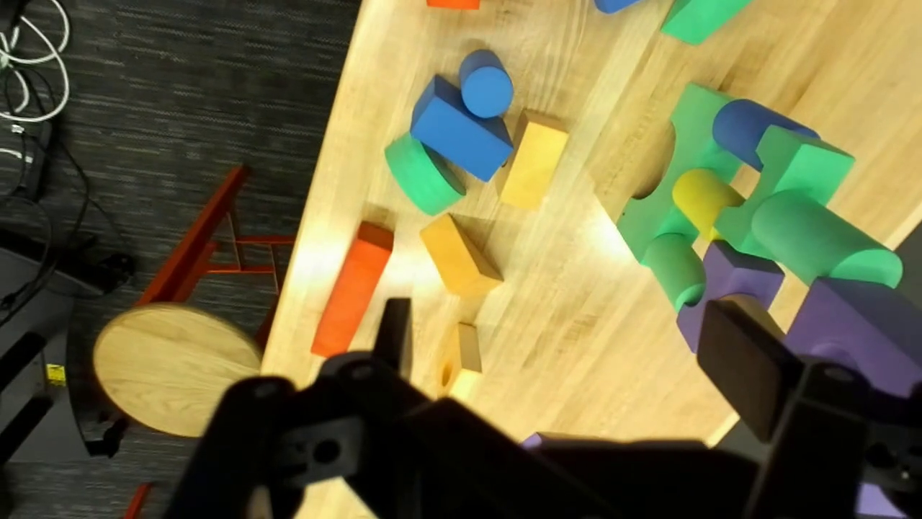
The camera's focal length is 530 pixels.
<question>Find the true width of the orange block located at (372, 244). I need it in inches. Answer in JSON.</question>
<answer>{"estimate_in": 1.5}</answer>
